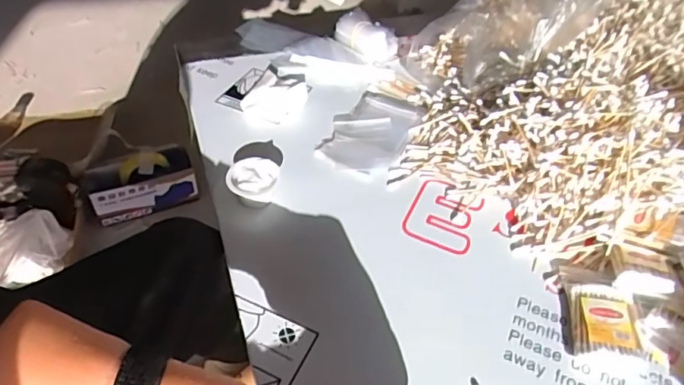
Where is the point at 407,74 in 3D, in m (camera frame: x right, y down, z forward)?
(0.092, -0.166, 0.707)

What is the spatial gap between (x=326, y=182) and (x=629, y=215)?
302 mm

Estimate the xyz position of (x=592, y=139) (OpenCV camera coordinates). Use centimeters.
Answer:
(23.7, -5.1, 47.6)

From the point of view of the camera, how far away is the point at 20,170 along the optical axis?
91.4 centimetres

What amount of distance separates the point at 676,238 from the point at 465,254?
7.57 inches

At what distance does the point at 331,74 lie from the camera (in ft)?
2.268

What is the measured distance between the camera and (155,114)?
4.080ft

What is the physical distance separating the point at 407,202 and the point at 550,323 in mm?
181

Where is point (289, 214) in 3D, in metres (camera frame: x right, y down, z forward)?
(-0.054, 0.022, 0.519)

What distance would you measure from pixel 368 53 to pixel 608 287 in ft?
1.381

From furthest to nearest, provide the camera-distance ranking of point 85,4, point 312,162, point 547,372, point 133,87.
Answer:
point 85,4, point 133,87, point 312,162, point 547,372

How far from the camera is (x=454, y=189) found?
54.6 centimetres

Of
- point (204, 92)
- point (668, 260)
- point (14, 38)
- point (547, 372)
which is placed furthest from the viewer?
point (14, 38)

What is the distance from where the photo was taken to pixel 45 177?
932 millimetres

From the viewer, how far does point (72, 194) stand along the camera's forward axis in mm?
965

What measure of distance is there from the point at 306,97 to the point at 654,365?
1.515 ft

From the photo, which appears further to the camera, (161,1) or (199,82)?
(161,1)

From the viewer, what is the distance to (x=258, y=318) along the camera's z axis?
434mm

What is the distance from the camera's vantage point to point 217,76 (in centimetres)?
68.1

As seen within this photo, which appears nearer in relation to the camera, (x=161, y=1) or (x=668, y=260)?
(x=668, y=260)

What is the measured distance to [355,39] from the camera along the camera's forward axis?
702 millimetres

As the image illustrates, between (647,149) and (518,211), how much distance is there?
130 millimetres

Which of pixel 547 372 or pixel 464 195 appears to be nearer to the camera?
pixel 547 372
